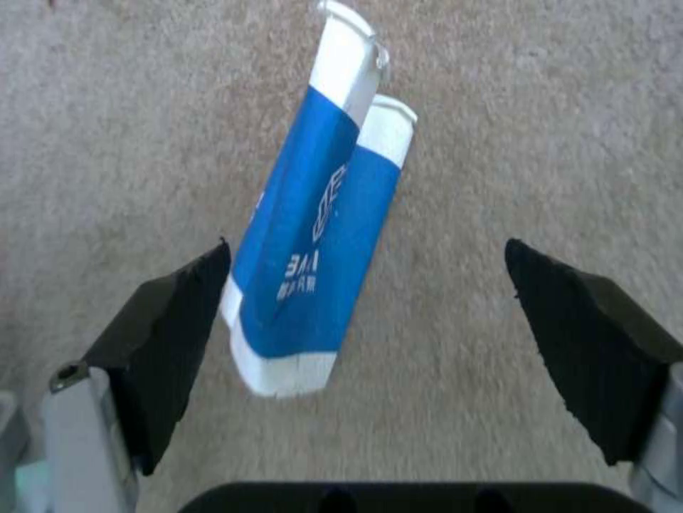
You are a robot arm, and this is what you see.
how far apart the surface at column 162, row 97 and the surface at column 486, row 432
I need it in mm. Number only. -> 234
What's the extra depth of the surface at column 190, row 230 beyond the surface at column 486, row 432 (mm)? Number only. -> 42
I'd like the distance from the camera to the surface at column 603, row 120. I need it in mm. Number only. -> 167
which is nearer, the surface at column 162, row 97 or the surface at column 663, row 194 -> surface at column 663, row 194
